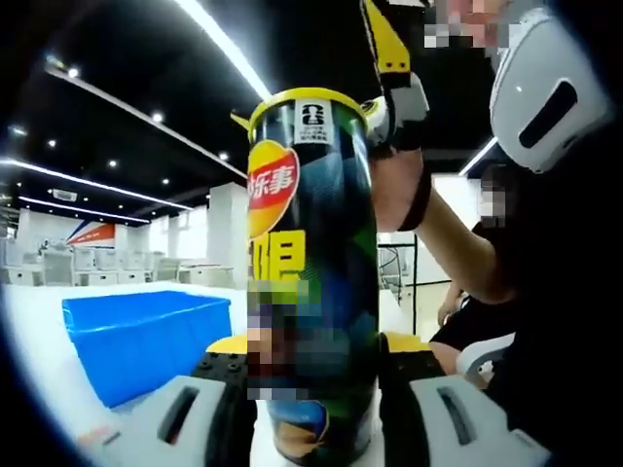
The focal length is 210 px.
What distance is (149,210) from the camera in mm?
4894

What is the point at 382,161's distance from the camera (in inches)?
7.64

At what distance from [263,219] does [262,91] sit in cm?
233.8

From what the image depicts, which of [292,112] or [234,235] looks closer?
[292,112]

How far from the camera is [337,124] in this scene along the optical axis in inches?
3.26

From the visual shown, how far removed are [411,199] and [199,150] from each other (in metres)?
3.596

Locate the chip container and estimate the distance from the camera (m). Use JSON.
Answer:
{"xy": [313, 283], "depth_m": 0.071}

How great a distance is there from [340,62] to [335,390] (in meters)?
2.626

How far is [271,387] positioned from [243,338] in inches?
1.48

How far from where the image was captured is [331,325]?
0.070 m

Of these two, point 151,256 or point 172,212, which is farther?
point 172,212

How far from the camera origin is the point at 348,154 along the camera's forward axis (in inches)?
3.25

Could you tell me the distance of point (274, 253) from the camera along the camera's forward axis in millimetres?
74

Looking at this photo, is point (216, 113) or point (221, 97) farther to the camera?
point (216, 113)

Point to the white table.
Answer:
[40,341]

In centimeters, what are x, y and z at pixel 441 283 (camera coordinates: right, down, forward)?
(296.5, 112.8, 425.0)

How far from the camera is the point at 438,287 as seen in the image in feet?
12.820

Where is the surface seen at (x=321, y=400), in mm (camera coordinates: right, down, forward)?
(1, 65, 62)

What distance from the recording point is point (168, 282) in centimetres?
90.4

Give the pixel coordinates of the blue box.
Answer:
[146,336]
